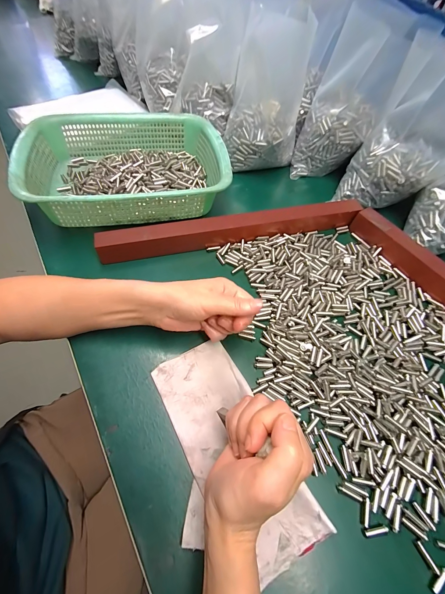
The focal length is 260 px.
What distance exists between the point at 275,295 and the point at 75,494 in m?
0.389

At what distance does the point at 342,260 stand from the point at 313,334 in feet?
0.427

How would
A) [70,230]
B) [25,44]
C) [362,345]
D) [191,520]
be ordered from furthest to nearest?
[25,44]
[70,230]
[362,345]
[191,520]

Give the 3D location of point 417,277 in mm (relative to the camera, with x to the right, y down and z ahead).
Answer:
(274, -30, 383)

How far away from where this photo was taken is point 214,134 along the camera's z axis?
0.418 m

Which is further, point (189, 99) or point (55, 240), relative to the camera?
point (189, 99)

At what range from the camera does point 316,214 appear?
0.394 metres

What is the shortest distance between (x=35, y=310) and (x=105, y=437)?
0.147 m

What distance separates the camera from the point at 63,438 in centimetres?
40.7

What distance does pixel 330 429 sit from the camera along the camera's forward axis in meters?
0.276

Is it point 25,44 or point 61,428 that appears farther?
point 25,44

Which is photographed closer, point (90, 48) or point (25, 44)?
point (90, 48)

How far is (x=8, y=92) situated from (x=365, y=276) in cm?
89.7

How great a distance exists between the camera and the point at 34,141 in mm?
364

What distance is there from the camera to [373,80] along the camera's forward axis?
1.387ft

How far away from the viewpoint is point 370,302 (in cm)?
35.5

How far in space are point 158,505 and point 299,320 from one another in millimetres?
236

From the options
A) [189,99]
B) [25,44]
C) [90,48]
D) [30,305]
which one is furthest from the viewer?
[25,44]

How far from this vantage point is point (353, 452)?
0.868ft

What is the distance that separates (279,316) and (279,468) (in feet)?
0.617

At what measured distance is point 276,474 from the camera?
0.162m

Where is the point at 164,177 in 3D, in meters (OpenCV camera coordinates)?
(-0.094, -0.192, 0.402)

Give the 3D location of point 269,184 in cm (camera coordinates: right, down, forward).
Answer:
(9.2, -22.6, 51.2)
